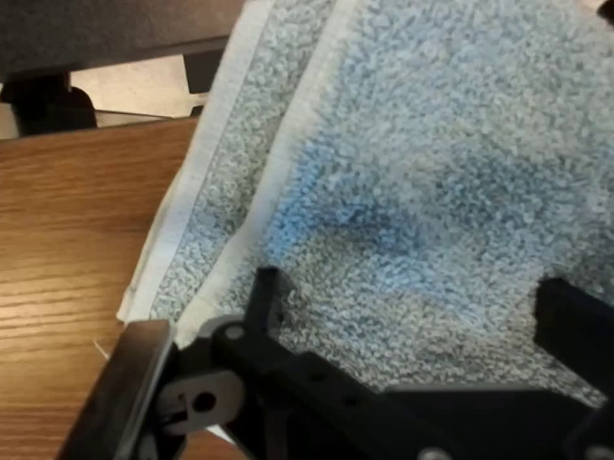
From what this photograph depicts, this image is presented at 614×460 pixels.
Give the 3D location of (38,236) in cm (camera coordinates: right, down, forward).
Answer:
(-10.2, 0.2, 18.4)

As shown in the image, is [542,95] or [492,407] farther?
[542,95]

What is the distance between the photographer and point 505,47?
0.131 meters

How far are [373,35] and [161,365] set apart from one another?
10.3 cm

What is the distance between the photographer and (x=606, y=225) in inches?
5.48

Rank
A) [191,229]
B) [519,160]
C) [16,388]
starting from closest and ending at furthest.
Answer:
[519,160] < [191,229] < [16,388]

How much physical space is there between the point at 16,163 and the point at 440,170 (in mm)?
153

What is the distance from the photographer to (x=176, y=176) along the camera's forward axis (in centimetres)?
16.3

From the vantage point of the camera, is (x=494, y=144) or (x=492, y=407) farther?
(x=494, y=144)

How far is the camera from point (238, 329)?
118mm

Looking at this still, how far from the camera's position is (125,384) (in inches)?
3.77

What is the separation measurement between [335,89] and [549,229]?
7.9cm

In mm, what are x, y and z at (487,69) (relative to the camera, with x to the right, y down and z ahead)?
(52, -46, 133)

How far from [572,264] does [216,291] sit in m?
0.116

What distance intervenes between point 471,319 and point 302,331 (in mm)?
56

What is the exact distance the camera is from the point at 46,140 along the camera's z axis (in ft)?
0.576

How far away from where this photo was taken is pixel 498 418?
8.5 cm

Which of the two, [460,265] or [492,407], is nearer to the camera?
[492,407]

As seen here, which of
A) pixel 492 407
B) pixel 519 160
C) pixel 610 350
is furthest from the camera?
pixel 519 160

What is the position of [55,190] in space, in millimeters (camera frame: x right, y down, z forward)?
(-93, -15, 179)

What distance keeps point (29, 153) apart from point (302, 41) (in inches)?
4.33

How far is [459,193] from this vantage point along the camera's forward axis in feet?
0.467

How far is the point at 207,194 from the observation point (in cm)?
15.9
